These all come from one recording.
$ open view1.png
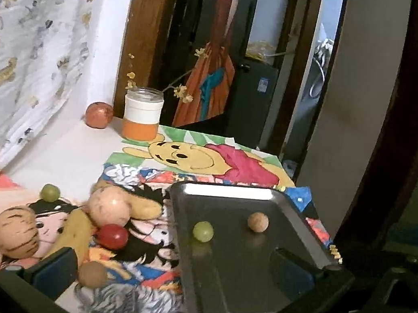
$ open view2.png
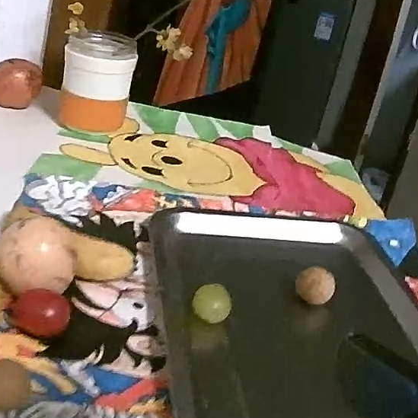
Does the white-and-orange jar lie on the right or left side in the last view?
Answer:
Left.
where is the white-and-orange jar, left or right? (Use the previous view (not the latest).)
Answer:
Left.
